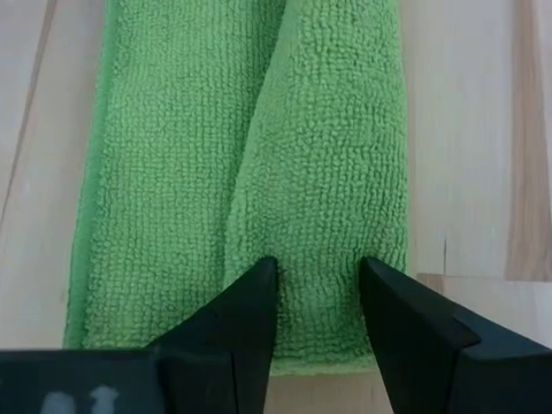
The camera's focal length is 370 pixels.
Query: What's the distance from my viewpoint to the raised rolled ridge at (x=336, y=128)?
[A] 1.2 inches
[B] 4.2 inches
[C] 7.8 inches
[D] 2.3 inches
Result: B
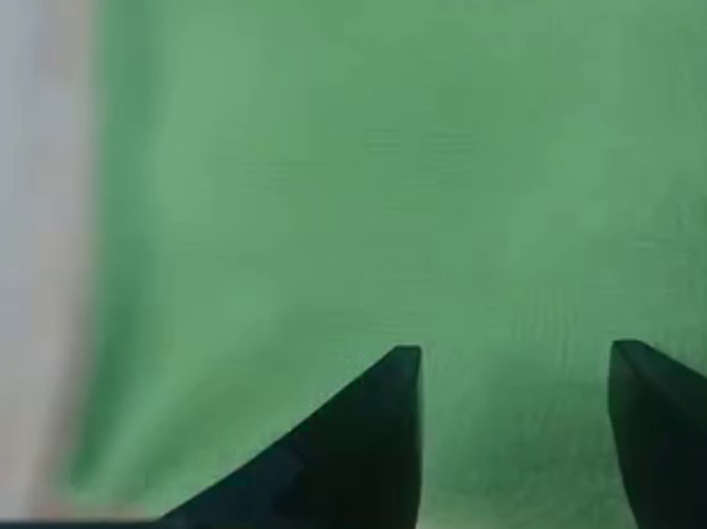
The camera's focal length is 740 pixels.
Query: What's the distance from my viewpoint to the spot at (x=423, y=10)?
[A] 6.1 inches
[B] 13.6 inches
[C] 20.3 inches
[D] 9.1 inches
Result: A
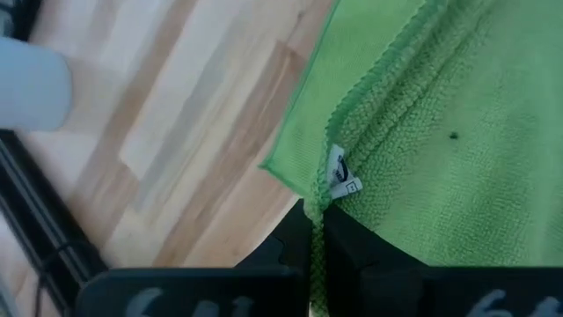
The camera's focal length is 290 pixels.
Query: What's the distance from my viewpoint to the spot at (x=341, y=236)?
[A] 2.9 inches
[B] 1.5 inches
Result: A
